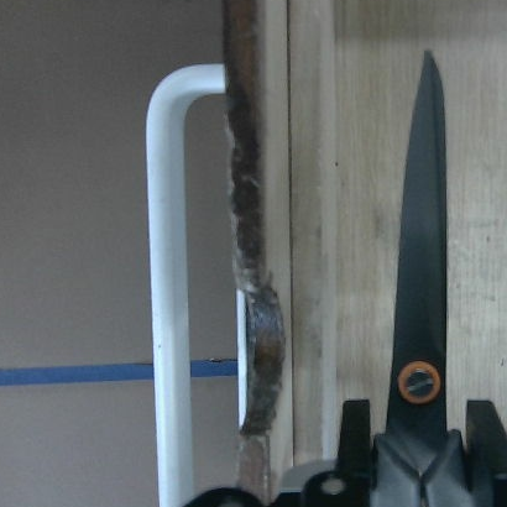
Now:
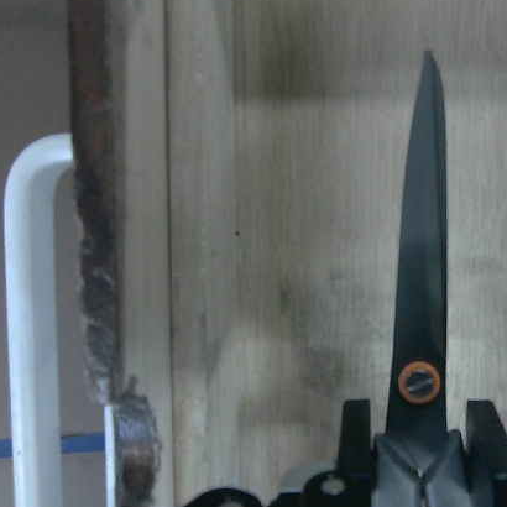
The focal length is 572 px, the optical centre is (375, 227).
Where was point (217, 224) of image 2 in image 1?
[327, 149]
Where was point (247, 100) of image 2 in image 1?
[346, 40]
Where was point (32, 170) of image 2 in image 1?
[170, 97]
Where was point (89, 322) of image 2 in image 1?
[239, 220]
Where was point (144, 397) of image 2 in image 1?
[275, 293]
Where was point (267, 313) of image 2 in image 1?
[363, 237]
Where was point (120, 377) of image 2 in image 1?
[263, 269]
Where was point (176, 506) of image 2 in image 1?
[296, 394]
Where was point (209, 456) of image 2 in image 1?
[321, 355]
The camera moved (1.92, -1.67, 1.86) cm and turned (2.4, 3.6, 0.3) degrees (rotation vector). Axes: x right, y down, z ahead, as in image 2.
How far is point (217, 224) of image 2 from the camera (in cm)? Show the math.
Same point in image 1: (327, 149)
Lens distortion: small
With the camera's turn undone = (327, 149) rotated by (-2.4, -3.6, -0.3) degrees = (291, 173)
Disparity in x = 291 - 217 = 74 px
Pixels from centre = 291 - 375 = -84 px
Depth = (focal length * move right - pixels from centre * move ahead) / disparity = (572 * 1.92 - (-84) * 1.86) / 74 = (1098.24 - (-156.24)) / 74 = 1254.48 / 74 = 17.0 cm
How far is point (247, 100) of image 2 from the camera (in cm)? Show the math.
Same point in image 1: (346, 40)
Lens distortion: small
With the camera's turn undone = (346, 40) rotated by (-2.4, -3.6, -0.3) degrees = (309, 66)
Disparity in x = 309 - 247 = 62 px
Pixels from centre = 309 - 375 = -66 px
Depth = (focal length * move right - pixels from centre * move ahead) / disparity = (572 * 1.92 - (-66) * 1.86) / 62 = (1098.24 - (-122.76)) / 62 = 1221 / 62 = 19.7 cm
